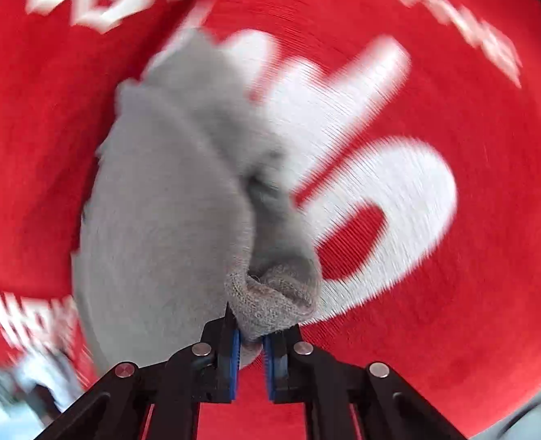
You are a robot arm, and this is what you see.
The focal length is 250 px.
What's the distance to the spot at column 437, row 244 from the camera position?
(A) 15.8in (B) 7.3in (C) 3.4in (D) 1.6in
(C)
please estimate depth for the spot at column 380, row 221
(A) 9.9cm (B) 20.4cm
(A)
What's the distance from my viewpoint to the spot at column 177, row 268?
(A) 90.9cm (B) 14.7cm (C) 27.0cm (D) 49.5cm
(B)
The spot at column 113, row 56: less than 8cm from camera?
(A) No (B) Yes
(A)
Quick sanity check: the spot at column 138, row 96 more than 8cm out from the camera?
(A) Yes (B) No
(A)
